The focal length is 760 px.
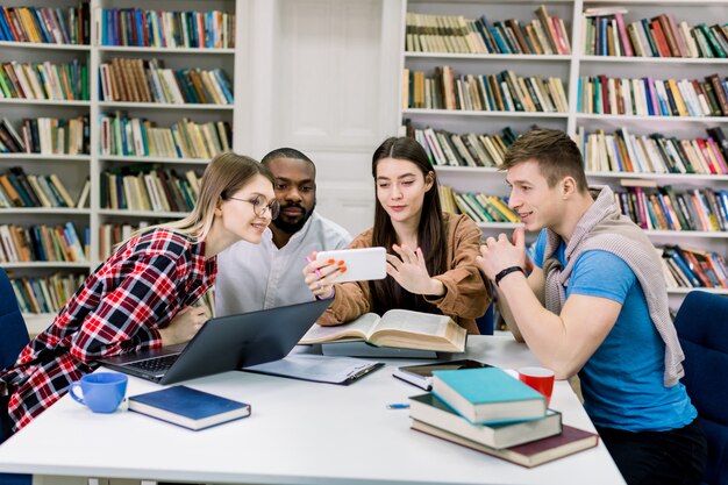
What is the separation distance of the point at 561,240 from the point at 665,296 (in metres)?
0.33

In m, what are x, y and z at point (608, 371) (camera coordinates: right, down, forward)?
(0.58, 0.31, 1.81)

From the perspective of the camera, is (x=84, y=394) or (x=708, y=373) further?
(x=708, y=373)

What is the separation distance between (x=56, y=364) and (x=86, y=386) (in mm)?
536

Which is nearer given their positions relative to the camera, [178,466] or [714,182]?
[178,466]

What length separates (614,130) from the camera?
4.86 metres

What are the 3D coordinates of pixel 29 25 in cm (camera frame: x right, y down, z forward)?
(-211, -137, 482)

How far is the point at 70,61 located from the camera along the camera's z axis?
505cm

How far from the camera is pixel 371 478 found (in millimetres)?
1148

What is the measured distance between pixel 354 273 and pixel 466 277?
16.0 inches

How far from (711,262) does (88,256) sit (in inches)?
156

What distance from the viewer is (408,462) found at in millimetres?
1206

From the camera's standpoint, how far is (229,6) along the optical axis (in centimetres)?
500

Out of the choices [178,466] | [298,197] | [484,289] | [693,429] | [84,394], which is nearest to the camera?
[178,466]

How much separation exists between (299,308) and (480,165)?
3.30 metres

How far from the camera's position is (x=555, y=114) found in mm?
4660

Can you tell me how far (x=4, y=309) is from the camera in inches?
79.0

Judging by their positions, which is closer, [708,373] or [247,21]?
[708,373]

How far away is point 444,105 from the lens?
477 centimetres

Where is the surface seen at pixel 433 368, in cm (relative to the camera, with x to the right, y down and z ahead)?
(16, 28, 172)

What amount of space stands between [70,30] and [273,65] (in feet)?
4.30

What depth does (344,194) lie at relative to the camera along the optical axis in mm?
5117

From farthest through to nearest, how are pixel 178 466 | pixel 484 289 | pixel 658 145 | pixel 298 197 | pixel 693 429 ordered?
pixel 658 145, pixel 298 197, pixel 484 289, pixel 693 429, pixel 178 466
